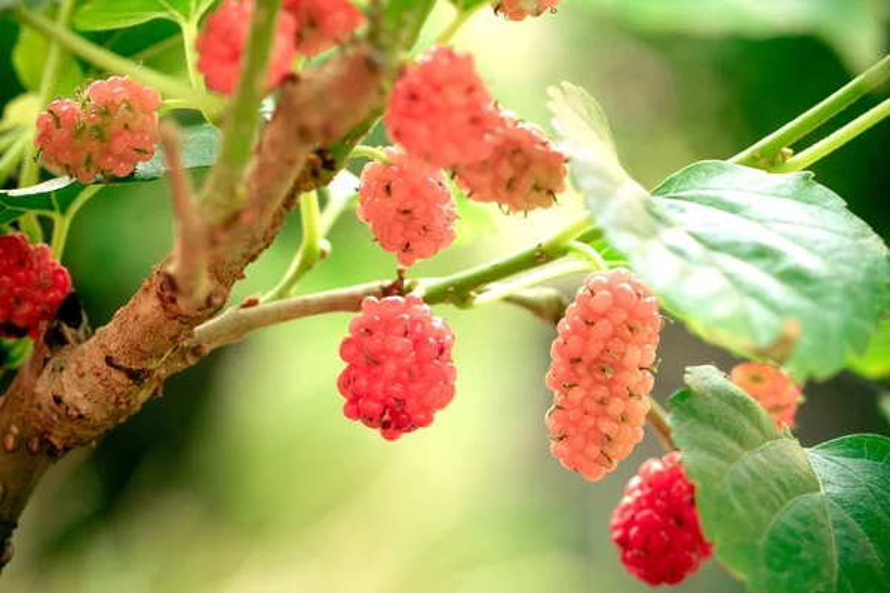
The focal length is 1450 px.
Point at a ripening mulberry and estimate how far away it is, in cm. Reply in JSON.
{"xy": [602, 372], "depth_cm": 17.2}
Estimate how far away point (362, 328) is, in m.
0.176
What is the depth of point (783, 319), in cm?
15.0
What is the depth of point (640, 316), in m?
0.171
